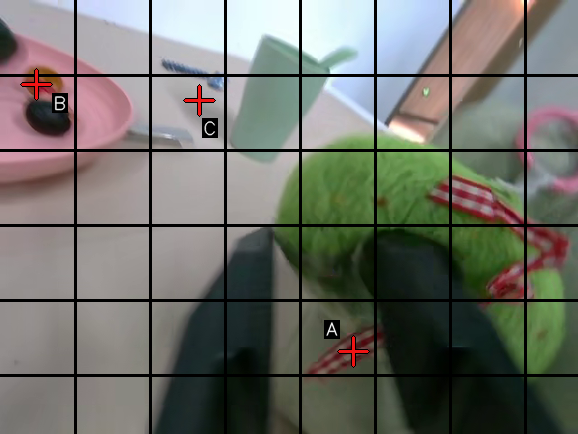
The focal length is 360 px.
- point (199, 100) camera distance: 0.43 meters
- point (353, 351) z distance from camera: 0.10 meters
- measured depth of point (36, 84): 0.24 meters
